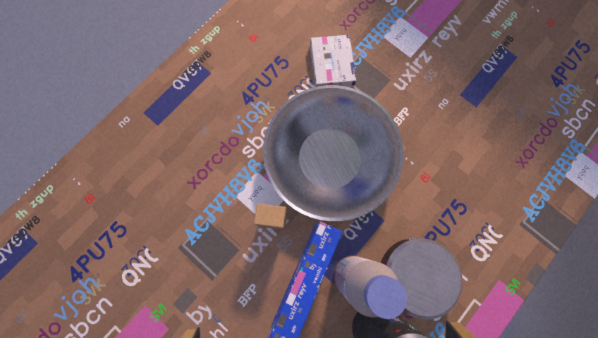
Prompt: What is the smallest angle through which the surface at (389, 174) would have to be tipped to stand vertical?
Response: approximately 36°

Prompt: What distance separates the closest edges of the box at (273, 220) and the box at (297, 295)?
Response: approximately 0.03 m

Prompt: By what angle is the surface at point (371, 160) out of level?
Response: approximately 33°

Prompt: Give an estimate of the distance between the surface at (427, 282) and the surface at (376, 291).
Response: approximately 0.14 m

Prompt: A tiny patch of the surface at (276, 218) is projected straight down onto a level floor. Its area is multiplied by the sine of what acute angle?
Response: approximately 90°

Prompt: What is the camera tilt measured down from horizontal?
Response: approximately 78°

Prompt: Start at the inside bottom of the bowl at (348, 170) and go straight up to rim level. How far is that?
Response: approximately 0.04 m

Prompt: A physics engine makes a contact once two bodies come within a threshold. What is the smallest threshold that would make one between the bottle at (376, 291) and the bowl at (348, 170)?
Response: approximately 0.04 m

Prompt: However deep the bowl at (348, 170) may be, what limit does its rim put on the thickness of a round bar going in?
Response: approximately 0.15 m

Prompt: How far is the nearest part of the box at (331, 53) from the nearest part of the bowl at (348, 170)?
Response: approximately 0.02 m

